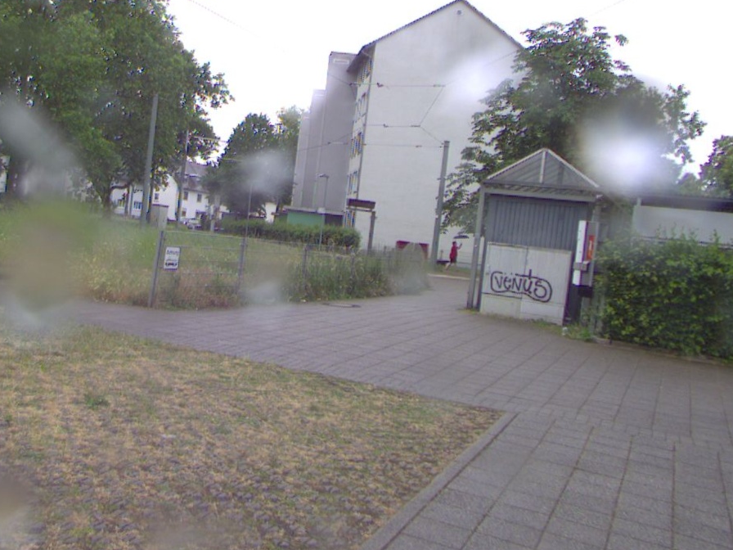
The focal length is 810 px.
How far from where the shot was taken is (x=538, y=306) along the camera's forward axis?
16431 mm

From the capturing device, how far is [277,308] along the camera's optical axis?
546 inches

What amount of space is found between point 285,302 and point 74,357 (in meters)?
8.13

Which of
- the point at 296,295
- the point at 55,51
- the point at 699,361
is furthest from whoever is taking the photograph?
the point at 55,51

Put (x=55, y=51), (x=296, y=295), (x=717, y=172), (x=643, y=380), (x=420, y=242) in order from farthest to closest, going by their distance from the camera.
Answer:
1. (x=717, y=172)
2. (x=420, y=242)
3. (x=55, y=51)
4. (x=296, y=295)
5. (x=643, y=380)

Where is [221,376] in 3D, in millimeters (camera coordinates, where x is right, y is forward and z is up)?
(-1336, 7322, -898)

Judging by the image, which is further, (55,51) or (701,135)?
(701,135)

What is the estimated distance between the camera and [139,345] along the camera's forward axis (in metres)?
8.16

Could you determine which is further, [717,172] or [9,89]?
[717,172]

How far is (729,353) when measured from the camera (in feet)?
42.6

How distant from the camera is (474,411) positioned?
7453 millimetres

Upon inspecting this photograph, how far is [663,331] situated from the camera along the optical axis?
13102 mm

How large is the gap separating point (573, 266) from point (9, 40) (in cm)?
3130

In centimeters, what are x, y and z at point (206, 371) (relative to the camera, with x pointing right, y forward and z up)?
(-148, 738, -87)

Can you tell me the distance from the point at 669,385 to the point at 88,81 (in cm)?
3365

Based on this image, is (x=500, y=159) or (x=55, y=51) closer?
(x=55, y=51)

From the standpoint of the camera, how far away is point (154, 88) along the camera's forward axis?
1595 inches

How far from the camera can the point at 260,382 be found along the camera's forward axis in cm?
730

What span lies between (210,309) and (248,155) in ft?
205

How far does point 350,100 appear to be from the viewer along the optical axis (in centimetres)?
6375

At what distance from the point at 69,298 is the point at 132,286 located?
95cm

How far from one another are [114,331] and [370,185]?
47.4m

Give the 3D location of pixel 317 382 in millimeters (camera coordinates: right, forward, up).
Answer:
(-481, 7709, -979)
